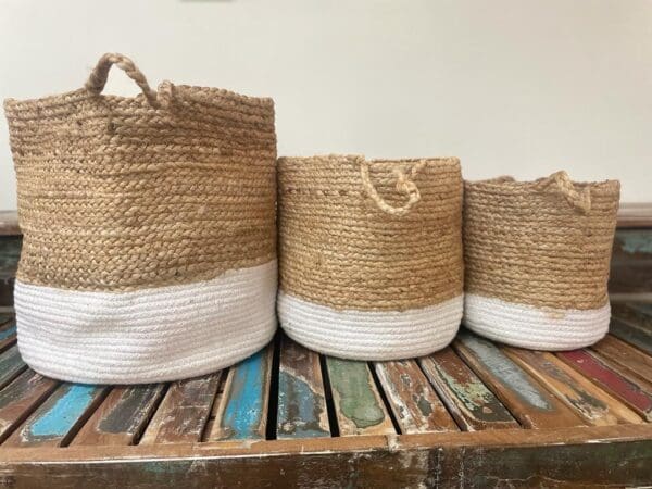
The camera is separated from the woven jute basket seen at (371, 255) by 74 cm.
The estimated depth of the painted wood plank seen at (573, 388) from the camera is 69 cm.
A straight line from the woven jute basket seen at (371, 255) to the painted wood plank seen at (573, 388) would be 28 cm long.
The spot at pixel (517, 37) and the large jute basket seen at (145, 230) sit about 72 cm from each other.
